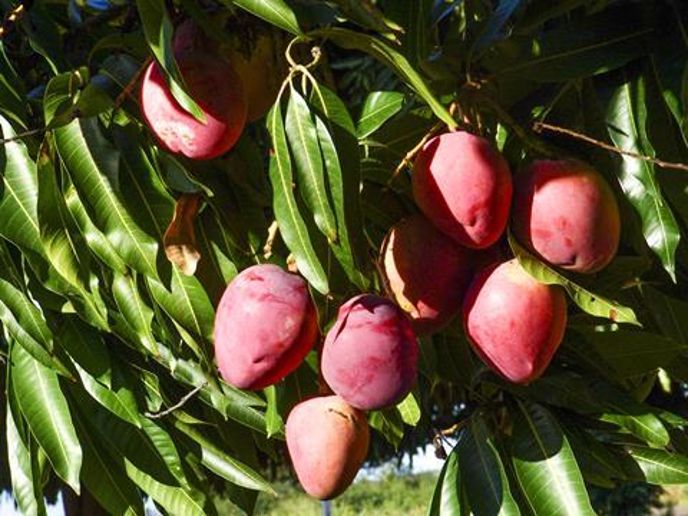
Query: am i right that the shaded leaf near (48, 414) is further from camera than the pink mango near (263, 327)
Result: yes
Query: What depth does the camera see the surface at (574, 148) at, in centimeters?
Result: 172.7 centimeters
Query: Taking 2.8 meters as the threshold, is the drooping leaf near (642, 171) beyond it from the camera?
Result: no
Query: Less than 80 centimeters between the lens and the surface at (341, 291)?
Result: no
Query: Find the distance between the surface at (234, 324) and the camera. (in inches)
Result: 59.9 inches
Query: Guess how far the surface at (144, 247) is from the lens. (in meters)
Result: 1.630 meters
